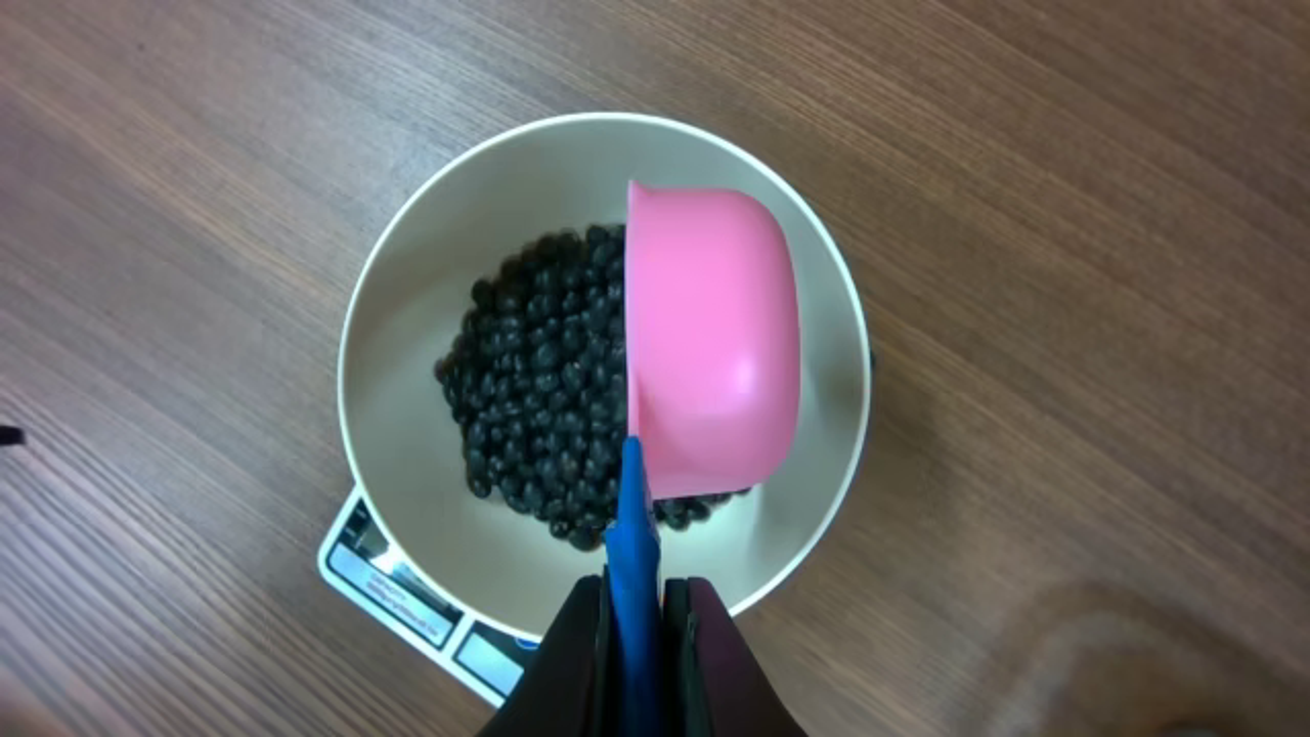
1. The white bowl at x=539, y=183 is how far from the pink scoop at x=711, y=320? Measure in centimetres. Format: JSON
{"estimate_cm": 13.4}
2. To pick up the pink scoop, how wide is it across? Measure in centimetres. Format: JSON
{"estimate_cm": 3.6}
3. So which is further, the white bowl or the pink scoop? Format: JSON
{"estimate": "white bowl"}
